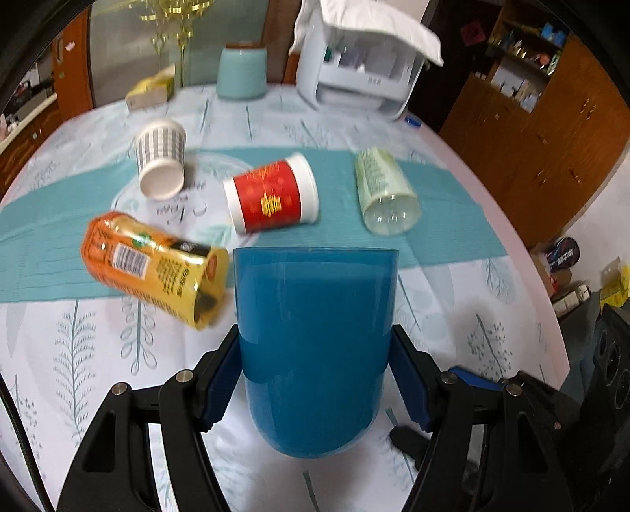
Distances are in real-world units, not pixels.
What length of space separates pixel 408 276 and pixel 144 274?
24.5 cm

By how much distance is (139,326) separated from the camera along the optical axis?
161 mm

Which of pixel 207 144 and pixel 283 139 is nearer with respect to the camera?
pixel 207 144

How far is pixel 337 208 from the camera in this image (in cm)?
28.2

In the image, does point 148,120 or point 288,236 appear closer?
point 288,236

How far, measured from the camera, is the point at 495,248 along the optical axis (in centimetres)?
33.0

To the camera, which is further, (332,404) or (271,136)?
(271,136)

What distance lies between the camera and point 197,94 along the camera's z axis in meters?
0.42

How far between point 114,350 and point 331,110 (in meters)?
0.56

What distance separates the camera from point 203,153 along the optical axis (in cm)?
29.2

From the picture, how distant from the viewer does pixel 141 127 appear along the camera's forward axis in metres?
0.31

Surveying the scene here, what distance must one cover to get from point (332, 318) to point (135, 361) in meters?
0.17

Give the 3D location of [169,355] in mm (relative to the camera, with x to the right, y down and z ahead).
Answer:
(-112, 68, 157)

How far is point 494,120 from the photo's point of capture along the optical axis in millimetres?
1180

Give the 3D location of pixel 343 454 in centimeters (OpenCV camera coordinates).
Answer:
(2.3, 14.3, 14.4)

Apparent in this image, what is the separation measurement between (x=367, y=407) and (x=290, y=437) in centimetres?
3.8

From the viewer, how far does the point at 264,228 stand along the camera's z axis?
0.789ft

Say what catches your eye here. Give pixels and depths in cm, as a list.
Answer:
- blue cup (315,347): 8.0 cm
